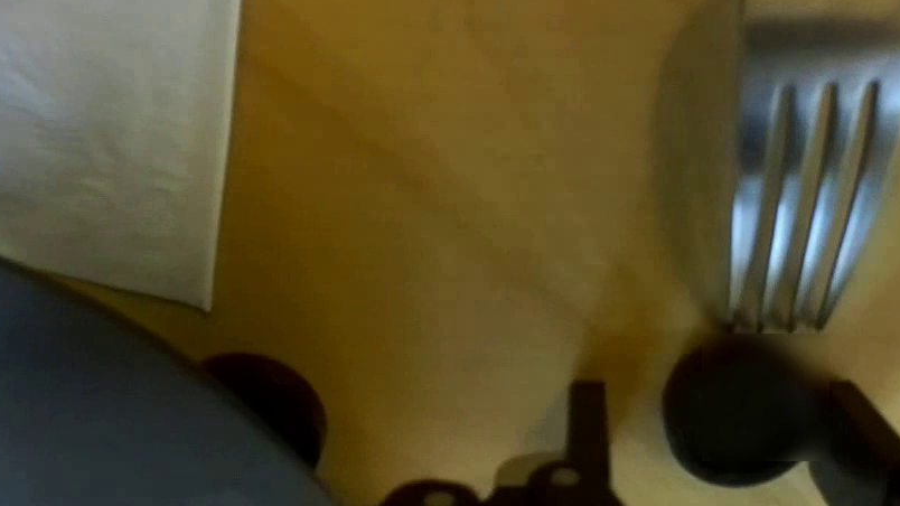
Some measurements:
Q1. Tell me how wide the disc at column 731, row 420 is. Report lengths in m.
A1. 0.030 m

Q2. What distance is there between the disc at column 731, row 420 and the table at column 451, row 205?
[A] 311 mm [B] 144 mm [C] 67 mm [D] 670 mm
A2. C

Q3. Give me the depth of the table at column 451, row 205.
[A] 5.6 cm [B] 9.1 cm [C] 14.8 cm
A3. C

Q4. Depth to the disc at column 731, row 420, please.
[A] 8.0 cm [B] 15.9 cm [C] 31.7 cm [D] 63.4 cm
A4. B

